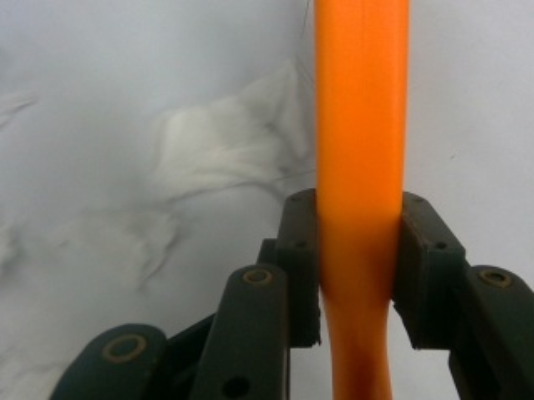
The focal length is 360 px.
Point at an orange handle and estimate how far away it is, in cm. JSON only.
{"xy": [359, 25], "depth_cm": 7.7}
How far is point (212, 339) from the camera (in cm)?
5.5
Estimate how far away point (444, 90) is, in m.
0.177
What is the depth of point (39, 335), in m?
0.142
